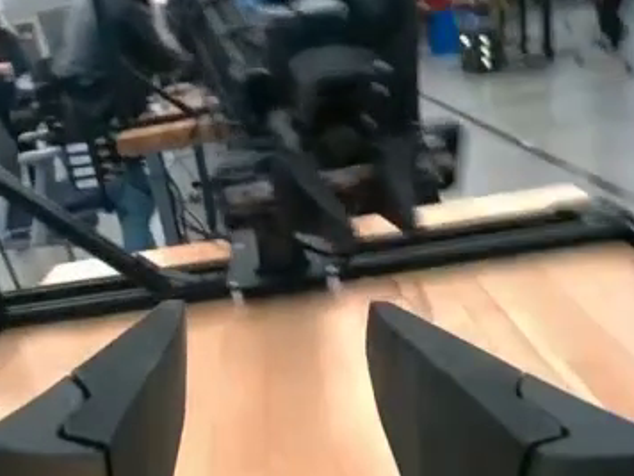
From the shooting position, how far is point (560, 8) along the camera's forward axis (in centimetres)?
522.3

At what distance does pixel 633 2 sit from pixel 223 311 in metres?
5.452

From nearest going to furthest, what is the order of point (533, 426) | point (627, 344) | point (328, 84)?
point (533, 426), point (328, 84), point (627, 344)

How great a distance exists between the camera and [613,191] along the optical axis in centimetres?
295.2

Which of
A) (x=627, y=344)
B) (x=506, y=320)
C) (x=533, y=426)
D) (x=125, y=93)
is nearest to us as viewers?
(x=533, y=426)

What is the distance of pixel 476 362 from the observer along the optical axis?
0.083m

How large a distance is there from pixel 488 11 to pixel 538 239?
515.9 centimetres

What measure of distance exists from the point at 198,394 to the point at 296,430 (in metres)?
0.101

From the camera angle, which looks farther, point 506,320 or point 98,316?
point 98,316

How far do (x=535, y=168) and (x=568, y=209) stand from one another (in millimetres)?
2778

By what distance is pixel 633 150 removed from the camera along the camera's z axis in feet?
11.239

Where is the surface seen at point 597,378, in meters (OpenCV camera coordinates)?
(0.203, 0.103, 0.461)

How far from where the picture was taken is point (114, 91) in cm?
185.1

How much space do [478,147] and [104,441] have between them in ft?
12.953

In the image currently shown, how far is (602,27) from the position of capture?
5141 mm

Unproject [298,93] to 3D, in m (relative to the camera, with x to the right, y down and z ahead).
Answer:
(-0.015, -0.105, 0.421)

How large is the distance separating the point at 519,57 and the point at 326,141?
560.3cm

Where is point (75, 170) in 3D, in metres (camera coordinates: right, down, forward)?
(-0.849, -0.238, 1.934)

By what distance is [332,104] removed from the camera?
1.349 ft

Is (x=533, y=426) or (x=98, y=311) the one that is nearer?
(x=533, y=426)

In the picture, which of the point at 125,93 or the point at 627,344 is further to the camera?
the point at 125,93

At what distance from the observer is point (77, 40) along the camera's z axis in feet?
5.877

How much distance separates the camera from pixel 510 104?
4846 mm
